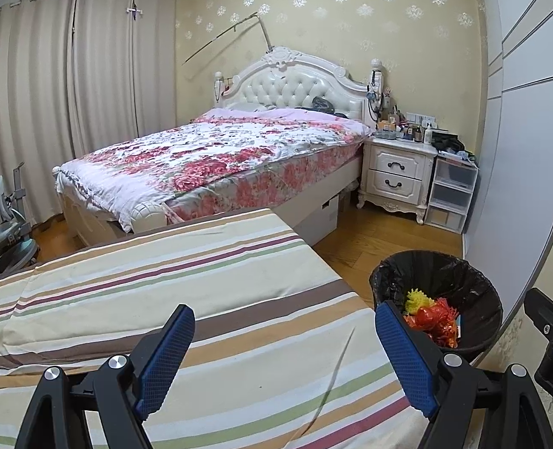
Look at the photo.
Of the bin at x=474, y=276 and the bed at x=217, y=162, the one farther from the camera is the bed.
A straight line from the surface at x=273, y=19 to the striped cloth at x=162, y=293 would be 283.8 cm long.
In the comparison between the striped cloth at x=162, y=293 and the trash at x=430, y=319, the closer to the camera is the striped cloth.
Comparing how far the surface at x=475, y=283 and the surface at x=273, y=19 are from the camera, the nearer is the surface at x=475, y=283.
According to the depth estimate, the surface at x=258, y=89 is 245.2 cm from the camera.
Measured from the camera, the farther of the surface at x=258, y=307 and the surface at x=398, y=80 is the surface at x=398, y=80.
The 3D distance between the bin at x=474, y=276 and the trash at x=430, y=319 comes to 15.9 cm.
